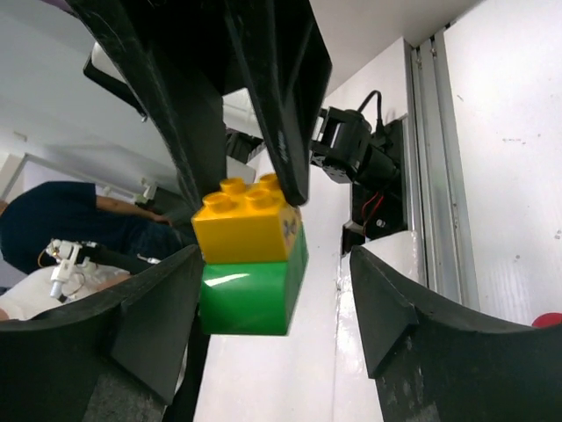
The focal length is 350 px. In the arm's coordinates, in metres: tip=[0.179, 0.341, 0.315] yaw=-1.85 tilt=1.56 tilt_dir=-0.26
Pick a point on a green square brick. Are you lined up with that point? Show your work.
Green square brick: at (247, 298)
Going straight down, the gripper lands at: (553, 369)
Offset right in the image ≈ 0.008 m, after correcting for the viewing angle (in raw pixels, the point is left of the landing spot)
Offset up in the image ≈ -0.028 m, after correcting for the viewing angle (in raw pixels, the point is above the landing spot)
Image right, in the arm's axes = (cos(yaw), sin(yaw)) = (cos(-1.85), sin(-1.85)) = (-0.276, -0.961)
Image up, in the arm's axes = (-sin(yaw), cos(yaw)) = (0.961, -0.276)
Move = offset right × image right + offset up × image up = 0.008 × (-0.276, -0.961) + (-0.028) × (0.961, -0.276) = (-0.029, 0.000) m
New position = tip + move = (0.179, 0.341) + (-0.029, 0.000) = (0.150, 0.341) m
Distance to move = √((-0.029)² + 0.000²) = 0.029 m
Lined up (within 0.02 m)? 0.029 ≥ 0.02, so no
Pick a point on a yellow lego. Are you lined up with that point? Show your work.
Yellow lego: at (244, 223)
Going straight down, the gripper lands at: (553, 369)
Offset right in the image ≈ 0.020 m, after correcting for the viewing angle (in raw pixels, the point is left of the landing spot)
Offset up in the image ≈ -0.008 m, after correcting for the viewing angle (in raw pixels, the point is above the landing spot)
Image right, in the arm's axes = (cos(yaw), sin(yaw)) = (cos(-1.85), sin(-1.85)) = (-0.276, -0.961)
Image up, in the arm's axes = (-sin(yaw), cos(yaw)) = (0.961, -0.276)
Move = offset right × image right + offset up × image up = 0.020 × (-0.276, -0.961) + (-0.008) × (0.961, -0.276) = (-0.013, -0.017) m
New position = tip + move = (0.179, 0.341) + (-0.013, -0.017) = (0.166, 0.324) m
Distance to move = √((-0.013)² + (-0.017)²) = 0.021 m
Lined up (within 0.02 m)? 0.021 ≥ 0.02, so no
